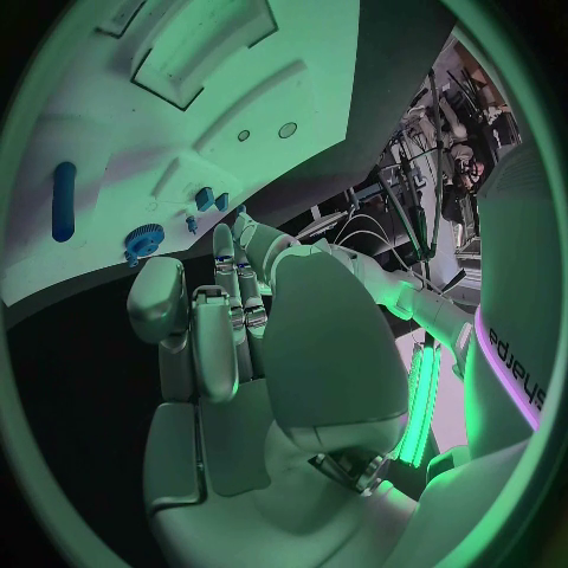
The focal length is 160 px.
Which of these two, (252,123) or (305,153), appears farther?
(305,153)

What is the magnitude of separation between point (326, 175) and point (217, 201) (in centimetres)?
28.6

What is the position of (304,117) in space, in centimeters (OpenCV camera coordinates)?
(2.8, -15.0, 14.0)

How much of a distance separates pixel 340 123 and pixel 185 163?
8.16 inches

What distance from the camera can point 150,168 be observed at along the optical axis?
0.341ft

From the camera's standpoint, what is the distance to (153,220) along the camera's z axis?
0.173 m

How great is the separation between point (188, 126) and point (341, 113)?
18.3 centimetres

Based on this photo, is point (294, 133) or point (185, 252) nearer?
point (294, 133)

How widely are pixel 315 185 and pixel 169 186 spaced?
364 millimetres

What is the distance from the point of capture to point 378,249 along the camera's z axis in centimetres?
134.8

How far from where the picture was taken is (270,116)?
12.0cm

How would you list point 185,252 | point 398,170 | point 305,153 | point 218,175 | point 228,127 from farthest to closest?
point 398,170 → point 185,252 → point 305,153 → point 218,175 → point 228,127

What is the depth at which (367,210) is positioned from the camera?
136.8 centimetres

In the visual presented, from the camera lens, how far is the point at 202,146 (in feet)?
0.389

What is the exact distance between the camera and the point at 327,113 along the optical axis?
0.147m

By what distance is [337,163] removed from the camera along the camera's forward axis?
12.32 inches

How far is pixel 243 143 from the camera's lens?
0.141m

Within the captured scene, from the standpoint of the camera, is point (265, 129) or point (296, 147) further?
point (296, 147)

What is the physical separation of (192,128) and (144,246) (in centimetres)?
15.9

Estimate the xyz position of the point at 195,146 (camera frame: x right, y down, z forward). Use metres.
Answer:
(-0.079, -0.104, 0.116)

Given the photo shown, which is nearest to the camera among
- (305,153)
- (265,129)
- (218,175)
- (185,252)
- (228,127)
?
(228,127)

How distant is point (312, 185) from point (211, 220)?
27.1 cm

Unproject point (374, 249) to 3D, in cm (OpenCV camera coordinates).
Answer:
(91.9, -27.0, 137.6)
